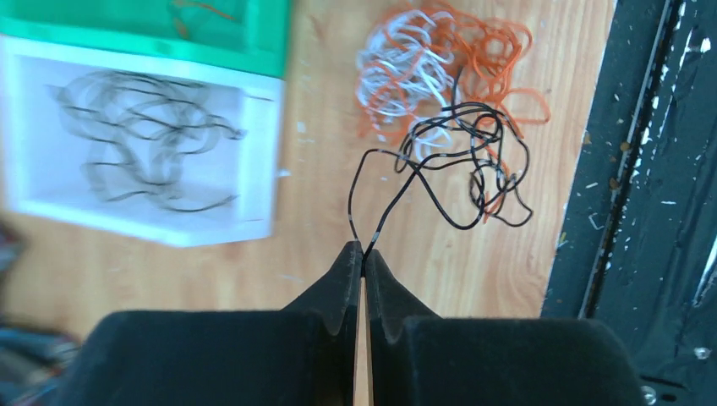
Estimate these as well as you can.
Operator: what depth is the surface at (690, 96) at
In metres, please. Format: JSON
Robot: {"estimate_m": 0.244}
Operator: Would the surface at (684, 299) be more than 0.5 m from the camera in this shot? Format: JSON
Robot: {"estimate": false}
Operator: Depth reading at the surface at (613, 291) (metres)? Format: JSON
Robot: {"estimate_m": 0.281}
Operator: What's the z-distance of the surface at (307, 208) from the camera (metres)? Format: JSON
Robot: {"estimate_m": 0.310}
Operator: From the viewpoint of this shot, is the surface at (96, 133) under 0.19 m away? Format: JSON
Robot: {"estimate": false}
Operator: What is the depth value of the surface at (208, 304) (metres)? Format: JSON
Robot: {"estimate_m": 0.348}
